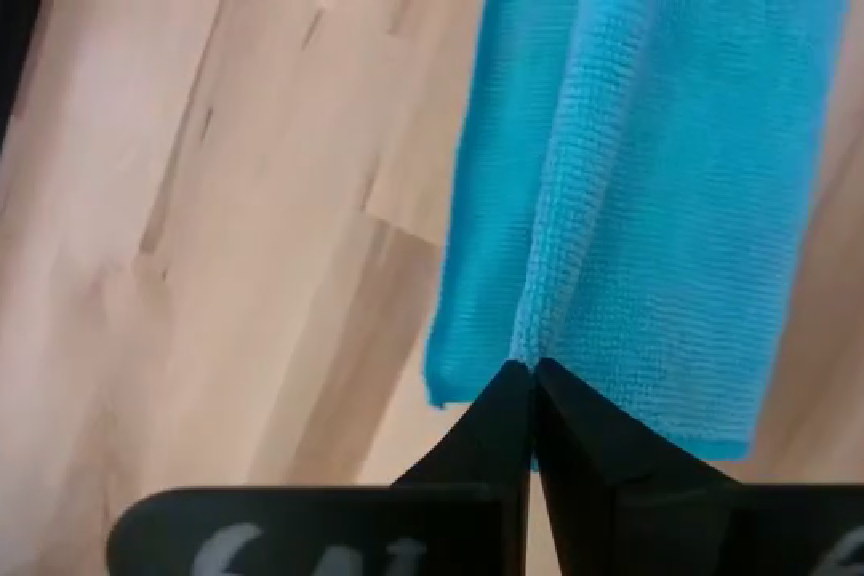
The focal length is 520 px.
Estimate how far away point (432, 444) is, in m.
0.185
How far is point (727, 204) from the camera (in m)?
0.144
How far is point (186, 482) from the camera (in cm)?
22.0
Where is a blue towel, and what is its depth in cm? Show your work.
Location: (637, 152)
Edge pixels: (456, 170), (801, 234)
Size in the image = sqrt((801 - 456)^2 + (234 - 170)^2) = 351 px
Physical size: about 10.4 cm
Distance = focal length * physical size / size in the image = 520 * 10.4 / 351 = 15.4 cm
